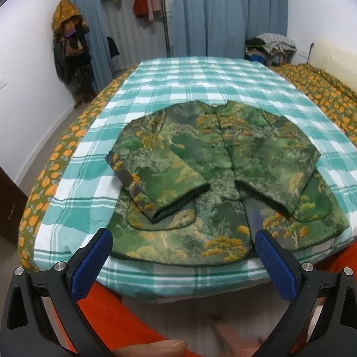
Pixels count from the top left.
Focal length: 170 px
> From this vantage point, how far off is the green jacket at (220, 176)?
I'd say 15.0 inches.
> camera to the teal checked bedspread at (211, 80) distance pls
Close to 36.4 inches.
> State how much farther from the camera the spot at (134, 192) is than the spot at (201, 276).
The spot at (134, 192) sits 3.0 inches further back.
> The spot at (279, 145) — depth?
About 16.3 inches.
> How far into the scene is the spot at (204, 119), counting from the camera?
Its depth is about 22.2 inches.
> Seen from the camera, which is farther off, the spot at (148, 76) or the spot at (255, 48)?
the spot at (255, 48)
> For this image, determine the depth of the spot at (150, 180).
14.6 inches from the camera.
